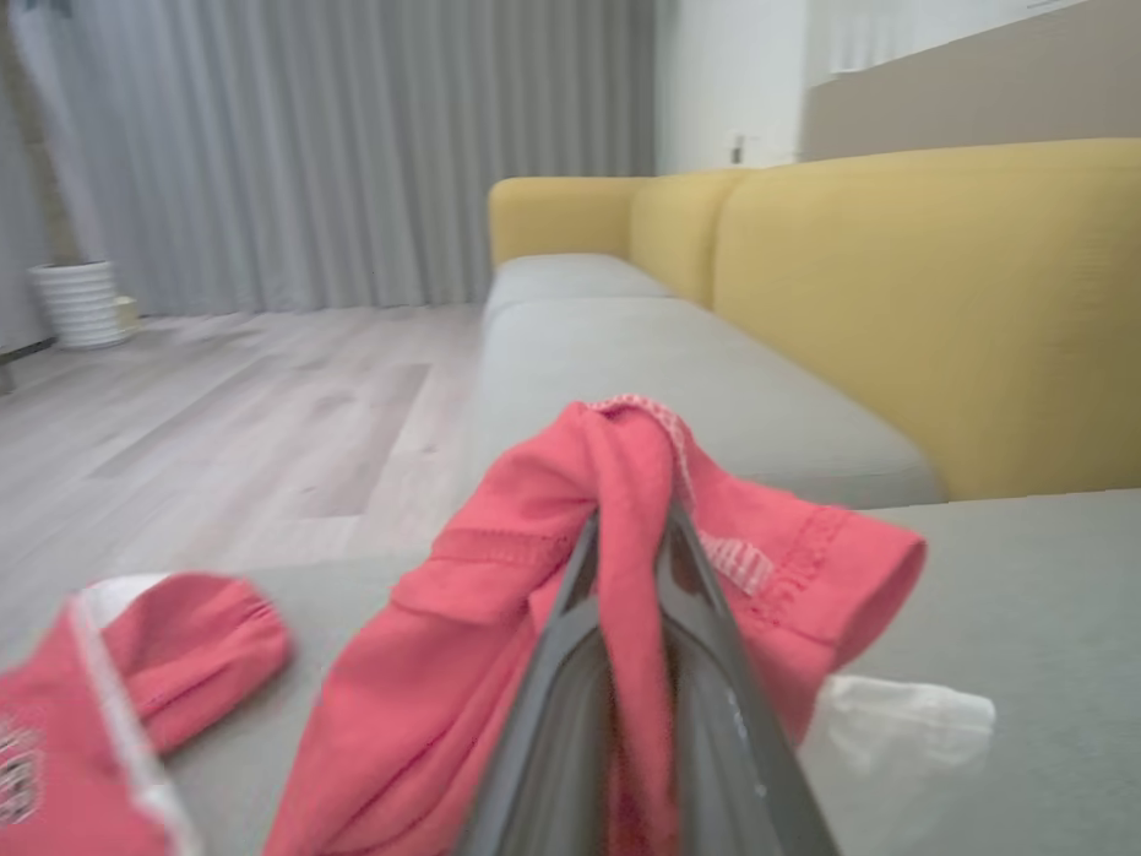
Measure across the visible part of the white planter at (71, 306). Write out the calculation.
Physical size ≈ 29.6 cm
Opposite edges: (47, 313), (116, 294)
Size in pixels = √((116 - 47)² + (313 - 294)²) = 72 px
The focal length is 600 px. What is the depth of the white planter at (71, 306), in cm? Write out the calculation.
Distance from the camera = focal length · physical size / size in pixels = 600 · 29.6 / 72 = 246.7 cm
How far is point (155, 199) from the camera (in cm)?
312.1
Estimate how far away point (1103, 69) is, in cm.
82.4
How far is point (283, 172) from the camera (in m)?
3.199
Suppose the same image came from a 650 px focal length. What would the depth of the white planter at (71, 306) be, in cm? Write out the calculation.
Distance from the camera = focal length · physical size / size in pixels = 650 · 29.6 / 72 = 267.2 cm
